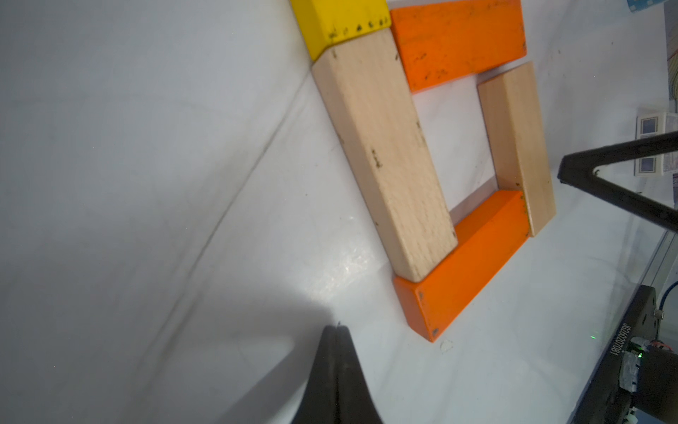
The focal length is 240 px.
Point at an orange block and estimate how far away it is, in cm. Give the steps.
Position in the image: (493, 231)
Edge pixels: (406, 318), (521, 193)
Apparent size = √((521 - 406)² + (318 - 193)²) = 170 px
True size ≈ 9.0 cm
Distance = focal length × true size / apparent size = 240 × 9.0 / 170 = 12.7 cm
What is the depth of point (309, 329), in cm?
9.2
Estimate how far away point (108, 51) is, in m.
0.061
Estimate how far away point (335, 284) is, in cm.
9.6
